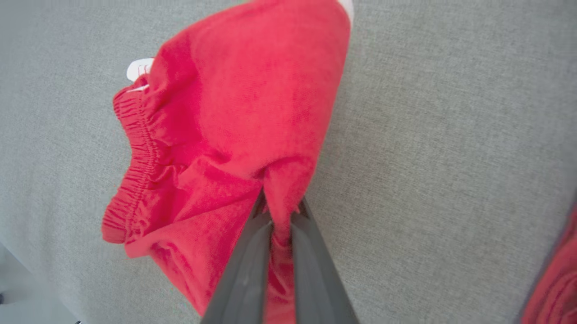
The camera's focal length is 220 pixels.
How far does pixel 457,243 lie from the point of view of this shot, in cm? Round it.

12

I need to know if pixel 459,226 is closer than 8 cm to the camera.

no

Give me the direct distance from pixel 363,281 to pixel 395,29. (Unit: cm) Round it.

16

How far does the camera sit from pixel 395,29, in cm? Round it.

14

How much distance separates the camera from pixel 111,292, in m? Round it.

0.18

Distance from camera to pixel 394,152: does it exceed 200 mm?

no

